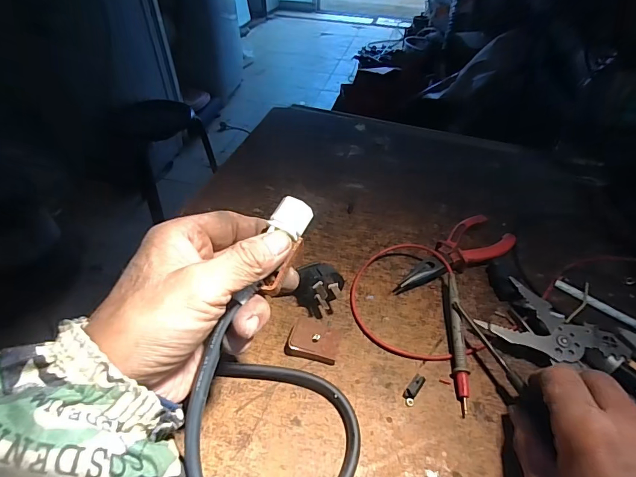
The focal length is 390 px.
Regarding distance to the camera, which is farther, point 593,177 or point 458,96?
point 458,96

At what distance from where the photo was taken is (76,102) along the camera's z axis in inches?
56.97

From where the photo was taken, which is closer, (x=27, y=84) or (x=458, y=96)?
(x=27, y=84)

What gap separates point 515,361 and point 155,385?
27.8cm

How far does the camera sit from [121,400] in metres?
0.175

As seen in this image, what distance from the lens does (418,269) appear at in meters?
0.369

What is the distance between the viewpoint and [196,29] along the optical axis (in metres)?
2.030

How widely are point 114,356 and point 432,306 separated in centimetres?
26.8

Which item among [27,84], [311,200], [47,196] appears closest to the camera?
[311,200]

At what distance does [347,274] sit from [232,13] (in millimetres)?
2622

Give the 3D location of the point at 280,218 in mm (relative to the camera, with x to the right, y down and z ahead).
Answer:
(-23, -13, 247)

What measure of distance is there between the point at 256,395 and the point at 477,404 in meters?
0.167

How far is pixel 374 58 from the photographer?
8.542ft

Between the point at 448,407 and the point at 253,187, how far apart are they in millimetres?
310

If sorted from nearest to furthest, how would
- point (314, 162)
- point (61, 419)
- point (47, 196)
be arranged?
point (61, 419) → point (314, 162) → point (47, 196)

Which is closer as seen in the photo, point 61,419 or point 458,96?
point 61,419

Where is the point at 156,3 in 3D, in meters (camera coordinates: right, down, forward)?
(-0.685, -1.000, 1.661)

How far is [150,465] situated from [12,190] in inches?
59.38

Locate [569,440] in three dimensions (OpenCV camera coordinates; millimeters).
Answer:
(135, 108, 209)

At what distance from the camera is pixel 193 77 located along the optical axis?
2033 millimetres

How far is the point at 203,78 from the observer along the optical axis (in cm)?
213.5

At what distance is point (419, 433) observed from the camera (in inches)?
11.03

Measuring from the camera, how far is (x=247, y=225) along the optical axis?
25.8 centimetres
